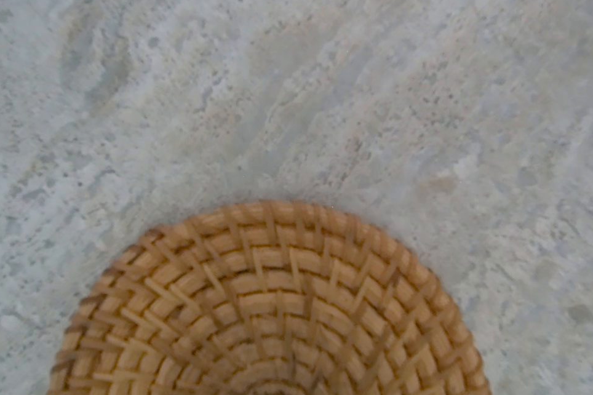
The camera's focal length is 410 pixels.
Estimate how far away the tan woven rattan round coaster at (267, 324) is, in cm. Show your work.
Physical size ~ 10.4 cm
Opposite edges: (50, 379), (486, 379)
Size in the image = 486 - 50 = 436 px
Depth = focal length * physical size / size in the image = 410 * 10.4 / 436 = 9.8 cm
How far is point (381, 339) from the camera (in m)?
0.100
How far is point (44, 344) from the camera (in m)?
0.103
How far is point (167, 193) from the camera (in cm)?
10.4
